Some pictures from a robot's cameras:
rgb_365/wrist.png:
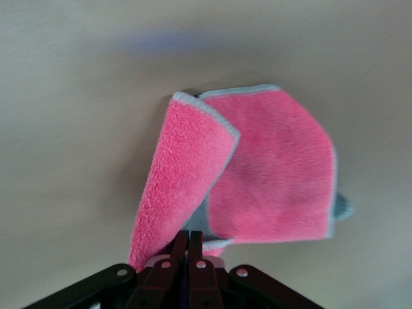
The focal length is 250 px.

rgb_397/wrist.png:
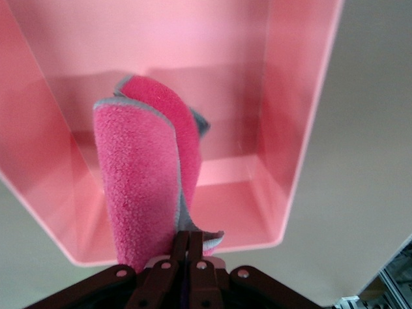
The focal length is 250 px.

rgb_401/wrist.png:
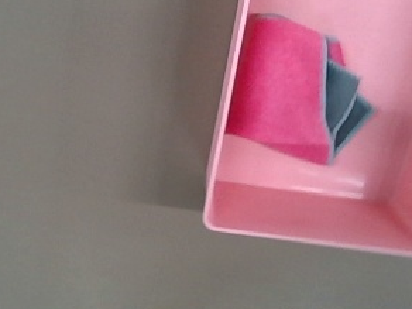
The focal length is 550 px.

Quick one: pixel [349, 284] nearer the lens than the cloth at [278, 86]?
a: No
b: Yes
a

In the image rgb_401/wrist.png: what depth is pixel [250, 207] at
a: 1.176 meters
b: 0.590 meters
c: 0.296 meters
b

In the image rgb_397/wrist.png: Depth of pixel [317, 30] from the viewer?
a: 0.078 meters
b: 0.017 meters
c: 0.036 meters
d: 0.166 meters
d

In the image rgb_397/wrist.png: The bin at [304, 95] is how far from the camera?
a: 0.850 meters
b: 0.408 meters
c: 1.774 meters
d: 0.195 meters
d

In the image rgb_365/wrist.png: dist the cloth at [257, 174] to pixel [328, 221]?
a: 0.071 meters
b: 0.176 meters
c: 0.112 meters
a

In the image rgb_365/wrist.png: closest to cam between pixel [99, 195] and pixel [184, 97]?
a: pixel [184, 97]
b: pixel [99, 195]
a

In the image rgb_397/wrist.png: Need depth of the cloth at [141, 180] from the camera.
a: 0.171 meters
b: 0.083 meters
a

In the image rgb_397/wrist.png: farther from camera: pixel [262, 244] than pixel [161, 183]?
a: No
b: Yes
b

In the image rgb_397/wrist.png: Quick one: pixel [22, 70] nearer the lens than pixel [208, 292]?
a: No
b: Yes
a

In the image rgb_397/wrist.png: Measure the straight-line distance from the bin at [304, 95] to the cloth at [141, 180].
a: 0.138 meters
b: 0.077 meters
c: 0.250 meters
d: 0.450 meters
a

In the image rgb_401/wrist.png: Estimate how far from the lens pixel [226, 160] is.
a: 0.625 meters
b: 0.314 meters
a

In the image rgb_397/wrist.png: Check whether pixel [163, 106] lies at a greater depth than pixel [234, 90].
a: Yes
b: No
b

